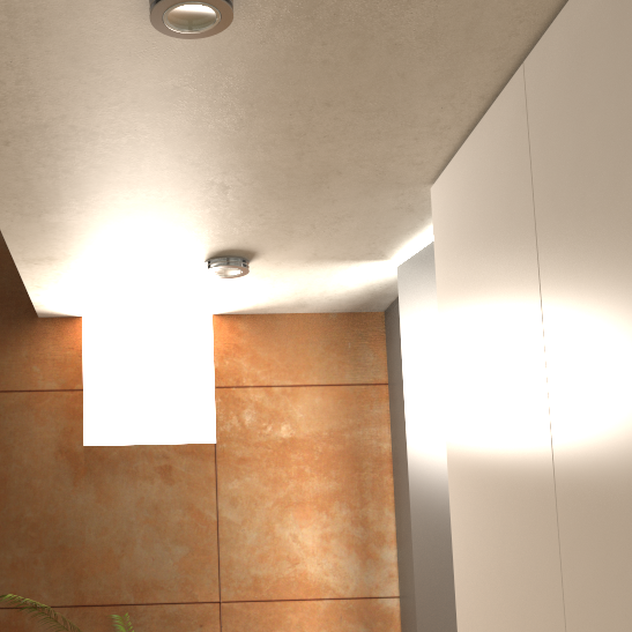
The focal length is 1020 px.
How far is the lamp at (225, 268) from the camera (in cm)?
394.8
